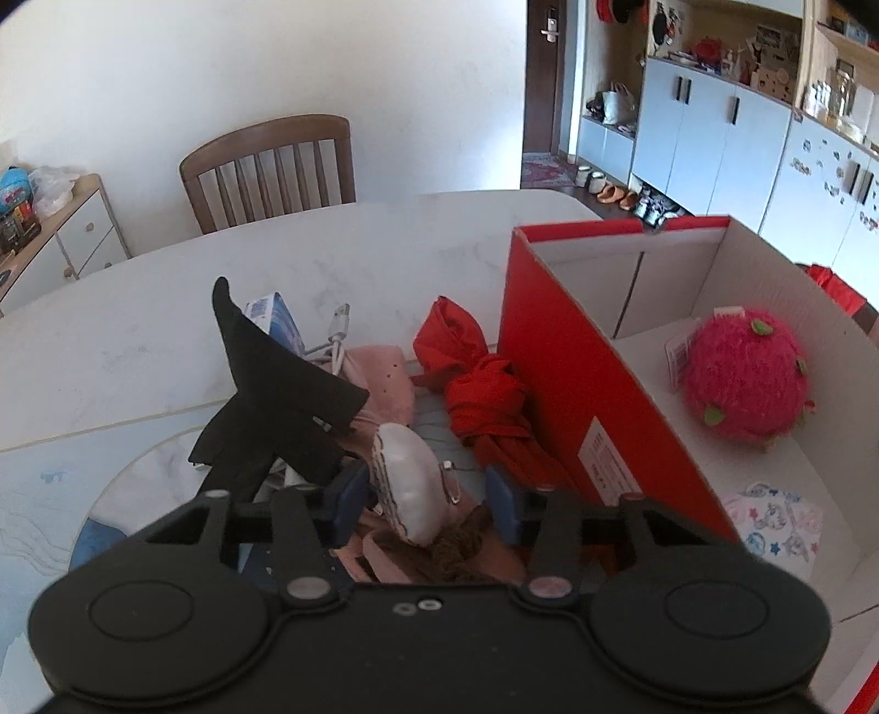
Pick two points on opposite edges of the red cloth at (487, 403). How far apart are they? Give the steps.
Real span ≈ 4.6 cm
Endpoints: (451, 430), (520, 381)
Span in the image = √((520 − 451)² + (430 − 381)²) = 85 px
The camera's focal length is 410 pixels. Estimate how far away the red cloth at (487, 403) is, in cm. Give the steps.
Depth = focal length × real span ÷ span in the image = 410 × 4.6 ÷ 85 = 22.2 cm
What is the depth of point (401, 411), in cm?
23.3
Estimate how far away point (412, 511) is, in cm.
14.7
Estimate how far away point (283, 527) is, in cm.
7.9
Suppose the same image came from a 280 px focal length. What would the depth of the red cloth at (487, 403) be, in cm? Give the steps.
Depth = focal length × real span ÷ span in the image = 280 × 4.6 ÷ 85 = 15.2 cm
